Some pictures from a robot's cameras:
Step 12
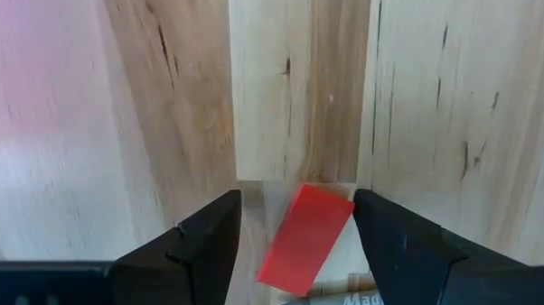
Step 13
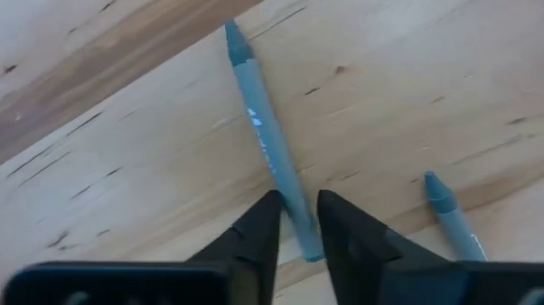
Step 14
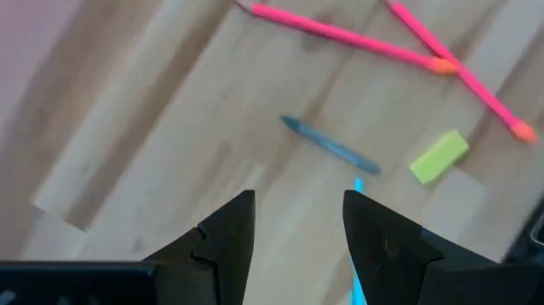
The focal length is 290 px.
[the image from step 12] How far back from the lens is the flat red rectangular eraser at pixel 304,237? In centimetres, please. 10.1
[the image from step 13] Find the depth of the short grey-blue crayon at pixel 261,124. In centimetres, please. 9.6
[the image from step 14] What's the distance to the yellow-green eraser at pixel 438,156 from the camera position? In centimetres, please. 24.1
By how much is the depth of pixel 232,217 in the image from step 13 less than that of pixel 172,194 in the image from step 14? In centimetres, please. 11.3
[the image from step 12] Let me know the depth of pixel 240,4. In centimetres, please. 8.4
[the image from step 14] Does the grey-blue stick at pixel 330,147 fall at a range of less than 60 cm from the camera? yes
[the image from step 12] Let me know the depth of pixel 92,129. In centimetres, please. 10.2
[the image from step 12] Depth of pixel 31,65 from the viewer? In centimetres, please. 9.7
